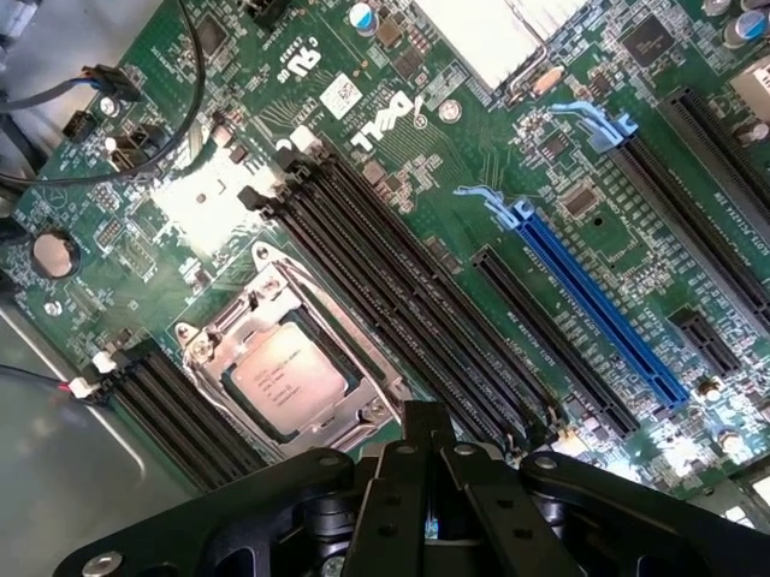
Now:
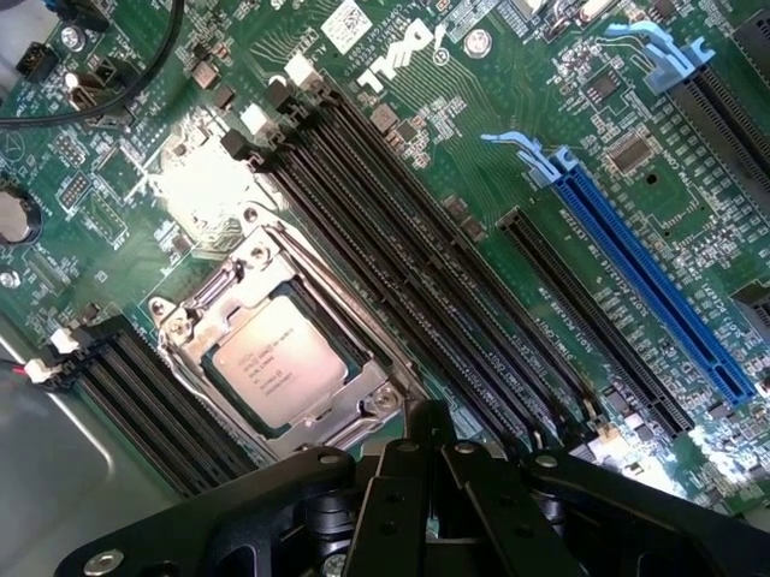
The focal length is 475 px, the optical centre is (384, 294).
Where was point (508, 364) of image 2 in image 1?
[483, 377]
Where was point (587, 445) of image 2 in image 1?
[550, 445]
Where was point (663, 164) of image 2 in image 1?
[607, 209]
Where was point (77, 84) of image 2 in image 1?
[115, 147]
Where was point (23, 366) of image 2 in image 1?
[67, 383]
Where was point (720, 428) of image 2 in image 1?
[664, 428]
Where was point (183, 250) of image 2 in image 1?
[204, 282]
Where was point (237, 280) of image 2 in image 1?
[251, 309]
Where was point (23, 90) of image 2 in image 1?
[66, 148]
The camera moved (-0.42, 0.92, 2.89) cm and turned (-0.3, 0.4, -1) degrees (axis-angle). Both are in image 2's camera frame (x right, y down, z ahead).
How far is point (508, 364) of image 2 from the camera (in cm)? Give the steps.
In image 1: (483, 377)
Lens distortion: small
Without the rotation = (483, 377) rotated by (0.3, -0.4, 1) degrees = (478, 376)
Shift in x = 478 - 508 = -30 px
Pixels from centre = 478 - 384 = 94 px
Depth = (focal length · move right - pixels from centre · move ahead) / shift = (475 · (-0.42) - 94 · 2.89) / (-30) = (-199.5 - 271.66) / (-30) = -471.16 / (-30) = 15.7 cm
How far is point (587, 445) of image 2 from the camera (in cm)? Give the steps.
In image 1: (550, 445)
Lens distortion: small
Without the rotation = (550, 445) rotated by (0.3, -0.4, 1) degrees = (543, 445)
Shift in x = 543 - 587 = -44 px
Pixels from centre = 543 - 384 = 159 px
Depth = (focal length · move right - pixels from centre · move ahead) / shift = (475 · (-0.42) - 159 · 2.89) / (-44) = (-199.5 - 459.51) / (-44) = -659.01 / (-44) = 15.0 cm
